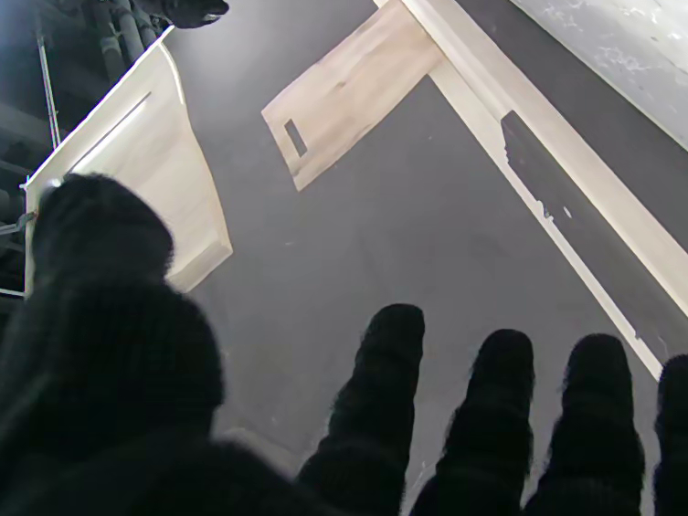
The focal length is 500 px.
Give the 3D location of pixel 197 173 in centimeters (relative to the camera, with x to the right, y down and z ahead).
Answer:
(-22.9, -13.7, 83.9)

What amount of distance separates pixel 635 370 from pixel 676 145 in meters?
0.24

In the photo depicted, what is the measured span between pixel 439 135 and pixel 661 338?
37.2cm

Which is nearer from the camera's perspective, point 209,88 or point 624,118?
point 624,118

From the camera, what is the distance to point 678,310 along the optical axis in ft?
1.47

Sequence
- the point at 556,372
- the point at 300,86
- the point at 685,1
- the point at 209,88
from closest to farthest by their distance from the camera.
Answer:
the point at 685,1
the point at 556,372
the point at 300,86
the point at 209,88

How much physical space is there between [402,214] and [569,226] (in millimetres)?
218

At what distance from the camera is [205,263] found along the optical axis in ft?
2.62

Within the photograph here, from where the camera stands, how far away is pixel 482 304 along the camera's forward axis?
0.58 meters

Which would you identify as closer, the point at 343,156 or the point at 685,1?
the point at 685,1

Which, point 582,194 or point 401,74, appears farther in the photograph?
point 401,74

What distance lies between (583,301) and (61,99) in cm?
303.8

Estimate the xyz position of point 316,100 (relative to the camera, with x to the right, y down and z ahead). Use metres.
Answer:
(-0.038, -0.244, 0.782)

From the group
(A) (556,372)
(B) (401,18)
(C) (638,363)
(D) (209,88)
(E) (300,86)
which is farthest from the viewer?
(D) (209,88)

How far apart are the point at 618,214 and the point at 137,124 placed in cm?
82.1

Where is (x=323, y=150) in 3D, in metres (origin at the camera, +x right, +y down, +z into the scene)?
(-0.026, -0.161, 0.754)

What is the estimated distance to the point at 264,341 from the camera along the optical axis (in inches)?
28.92

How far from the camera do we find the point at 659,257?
0.47 metres

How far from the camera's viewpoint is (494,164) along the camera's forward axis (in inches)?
24.17

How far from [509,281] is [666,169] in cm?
20.6

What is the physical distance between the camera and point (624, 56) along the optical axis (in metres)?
0.45

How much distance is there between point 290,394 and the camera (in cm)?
69.5

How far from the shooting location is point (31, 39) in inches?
112.13
